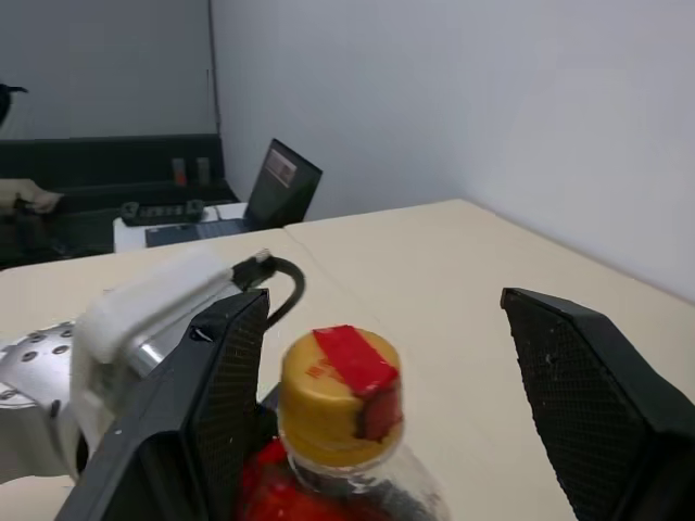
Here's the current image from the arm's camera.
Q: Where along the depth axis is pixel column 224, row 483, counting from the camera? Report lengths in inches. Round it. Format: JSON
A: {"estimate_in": 3}
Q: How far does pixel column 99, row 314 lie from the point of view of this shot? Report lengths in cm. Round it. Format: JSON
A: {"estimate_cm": 11}
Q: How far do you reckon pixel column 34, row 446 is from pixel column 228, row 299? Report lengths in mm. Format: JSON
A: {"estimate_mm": 148}
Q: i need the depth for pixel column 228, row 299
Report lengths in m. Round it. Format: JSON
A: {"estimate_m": 0.09}
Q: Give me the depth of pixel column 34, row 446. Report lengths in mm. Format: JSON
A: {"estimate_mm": 175}
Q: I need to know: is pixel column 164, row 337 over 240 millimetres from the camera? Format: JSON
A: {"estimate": false}
